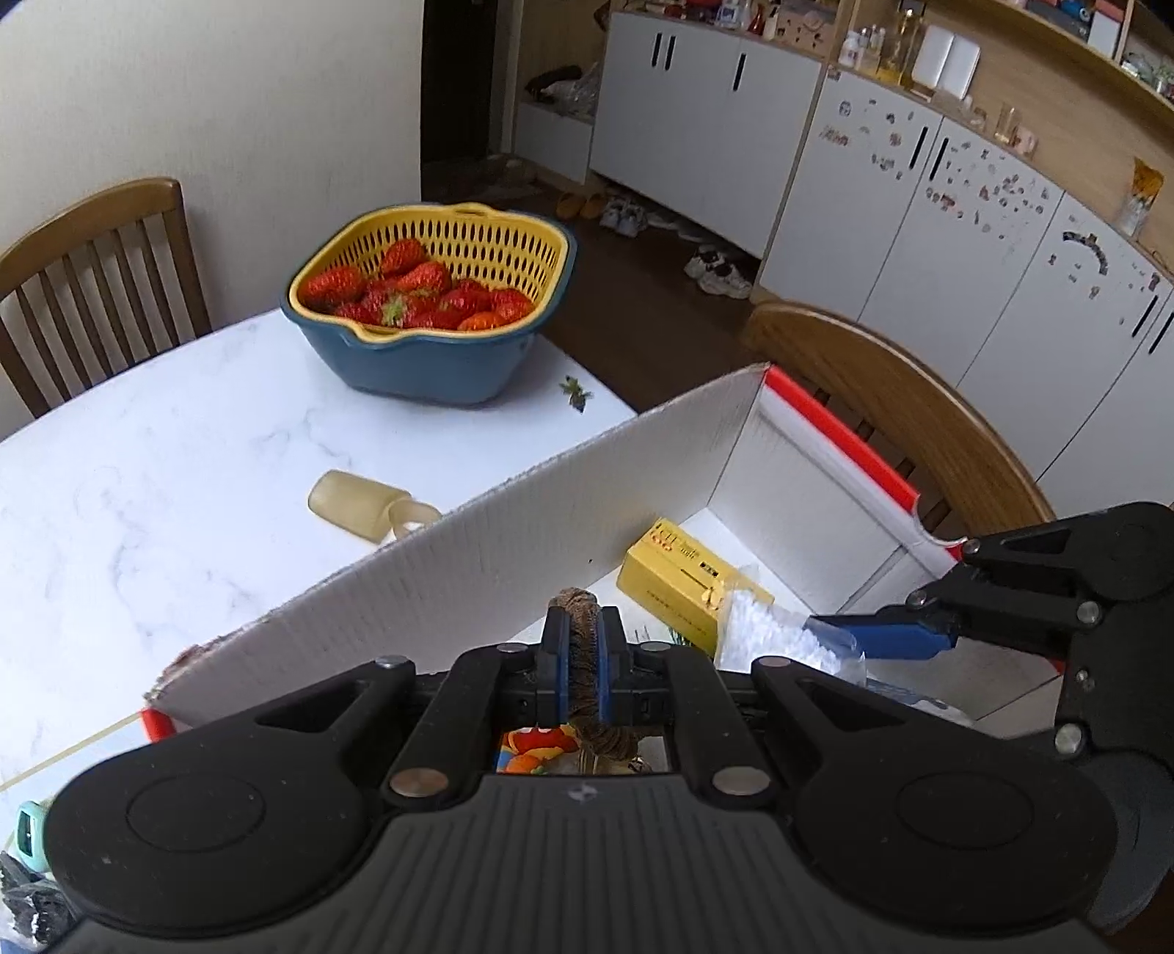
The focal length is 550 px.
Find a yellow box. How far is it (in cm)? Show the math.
Position in the image: (670, 574)
Endpoints: (665, 623), (715, 556)
Apparent span = sqrt((715 - 665)**2 + (623 - 556)**2) = 84 px
Real span ~ 4.1 cm
Depth = focal length * real span / apparent span = 550 * 4.1 / 84 = 26.8 cm
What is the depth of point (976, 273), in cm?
119.4
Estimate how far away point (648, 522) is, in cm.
27.4
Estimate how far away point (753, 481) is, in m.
0.282
